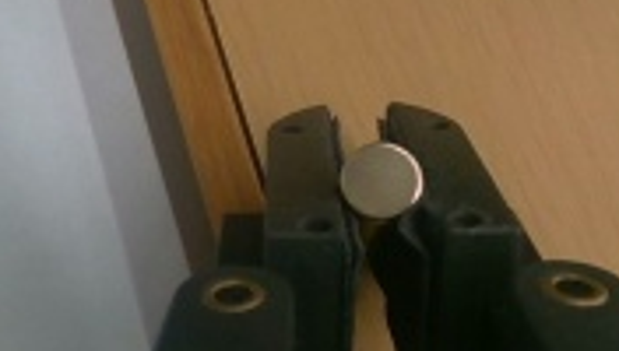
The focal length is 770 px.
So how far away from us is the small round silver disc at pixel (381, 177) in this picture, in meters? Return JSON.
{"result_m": 0.080}

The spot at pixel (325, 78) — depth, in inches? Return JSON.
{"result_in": 4.0}

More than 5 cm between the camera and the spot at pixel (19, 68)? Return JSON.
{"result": true}

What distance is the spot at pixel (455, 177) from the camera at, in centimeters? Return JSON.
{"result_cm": 8.1}

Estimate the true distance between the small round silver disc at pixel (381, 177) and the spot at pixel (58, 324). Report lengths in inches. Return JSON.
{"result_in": 2.0}

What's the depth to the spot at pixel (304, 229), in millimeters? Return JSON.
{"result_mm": 77}

